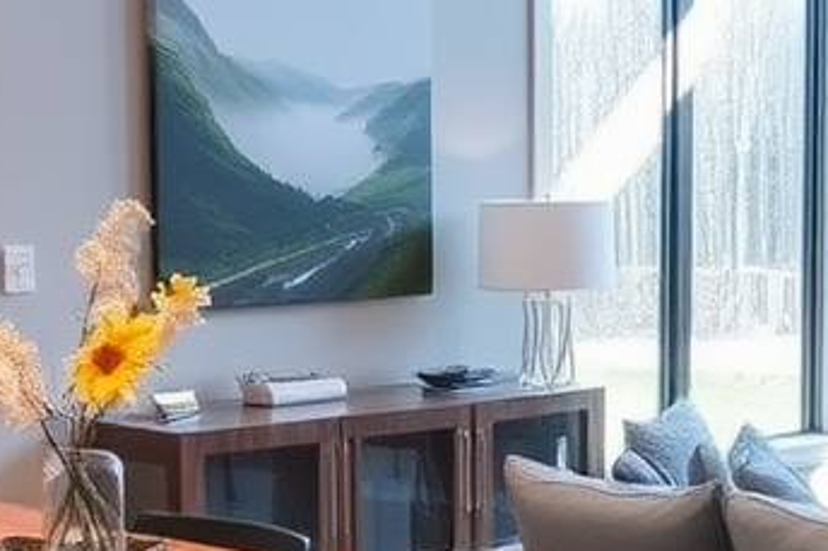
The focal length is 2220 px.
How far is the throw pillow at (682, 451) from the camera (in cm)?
517.2
